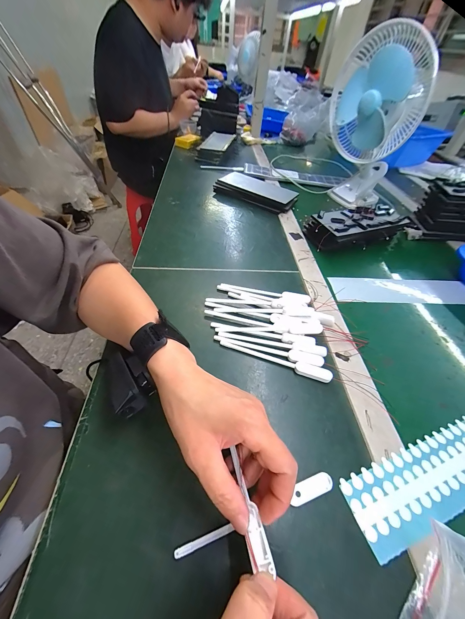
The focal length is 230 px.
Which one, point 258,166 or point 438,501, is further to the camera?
point 258,166

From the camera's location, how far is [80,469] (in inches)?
8.58

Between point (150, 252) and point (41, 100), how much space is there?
1.815m

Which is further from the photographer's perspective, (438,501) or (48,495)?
(48,495)

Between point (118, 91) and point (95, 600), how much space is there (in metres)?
1.410

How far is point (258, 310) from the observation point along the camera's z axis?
1.146ft

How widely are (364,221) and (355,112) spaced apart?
0.283 meters

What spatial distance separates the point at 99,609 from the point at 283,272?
1.401 feet

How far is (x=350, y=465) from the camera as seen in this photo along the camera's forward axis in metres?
0.236

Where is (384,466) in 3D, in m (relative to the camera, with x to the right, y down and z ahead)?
(0.154, 0.159, 0.237)

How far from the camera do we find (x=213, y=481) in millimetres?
169

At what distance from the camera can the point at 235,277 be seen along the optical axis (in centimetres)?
40.5

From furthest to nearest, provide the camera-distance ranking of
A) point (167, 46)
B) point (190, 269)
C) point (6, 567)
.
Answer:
point (167, 46) > point (190, 269) > point (6, 567)

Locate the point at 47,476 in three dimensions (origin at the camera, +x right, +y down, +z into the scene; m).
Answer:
(-0.203, 0.184, 0.257)

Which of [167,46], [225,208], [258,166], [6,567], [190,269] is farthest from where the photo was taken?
[167,46]

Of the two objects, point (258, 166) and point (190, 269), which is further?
point (258, 166)

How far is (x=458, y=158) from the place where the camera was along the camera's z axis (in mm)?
1016

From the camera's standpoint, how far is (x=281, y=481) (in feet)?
0.565

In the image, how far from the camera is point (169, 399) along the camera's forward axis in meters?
0.191

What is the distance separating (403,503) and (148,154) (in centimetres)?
135.6

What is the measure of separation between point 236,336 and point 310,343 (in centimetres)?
10.1

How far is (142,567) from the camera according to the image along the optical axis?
0.180 meters

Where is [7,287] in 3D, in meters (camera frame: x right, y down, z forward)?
(-0.194, -0.019, 0.202)
